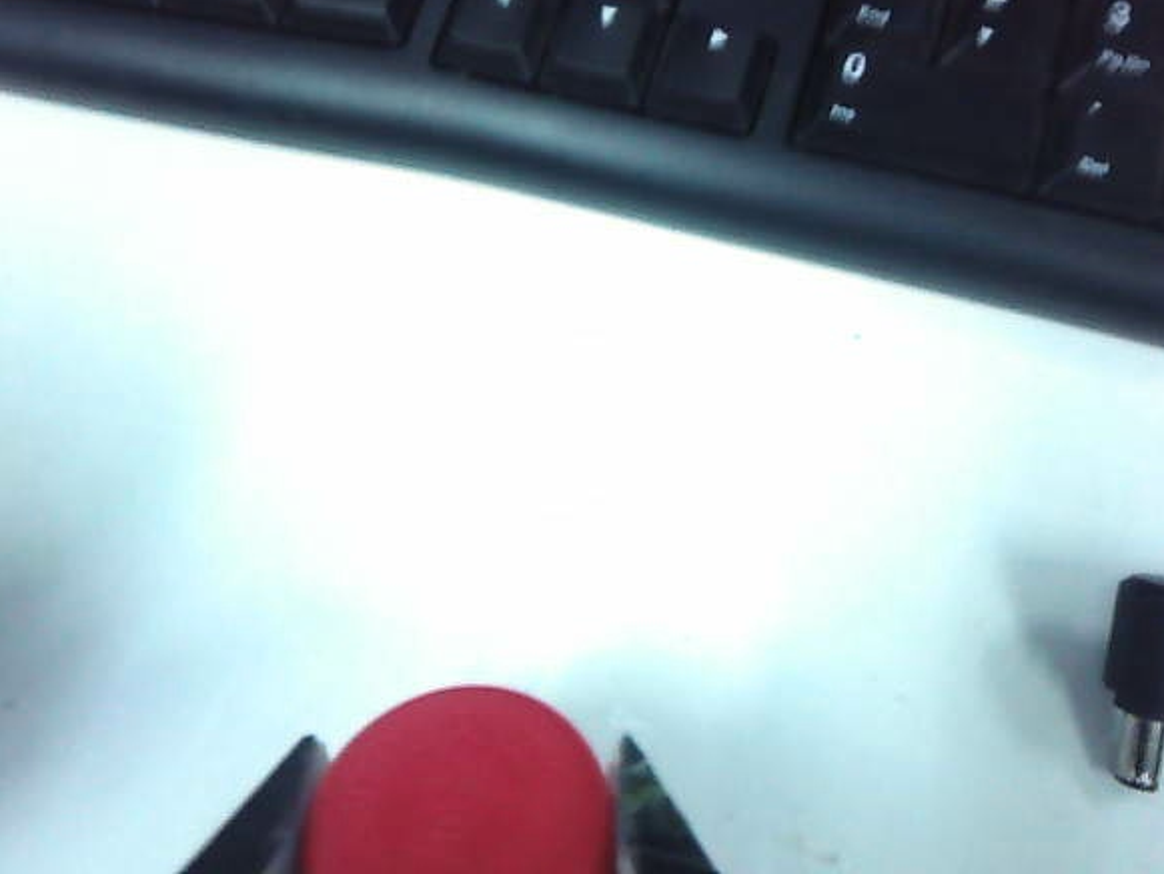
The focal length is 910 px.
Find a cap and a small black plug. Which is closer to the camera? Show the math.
Cap: at (463, 784), depth ≈ 9.3 cm
Small black plug: at (1142, 704), depth ≈ 11.8 cm
Comparison: 9.3 < 11.8
Closer to the camera: cap
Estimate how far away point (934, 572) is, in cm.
13.9
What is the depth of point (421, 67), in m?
0.161
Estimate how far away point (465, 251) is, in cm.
16.7
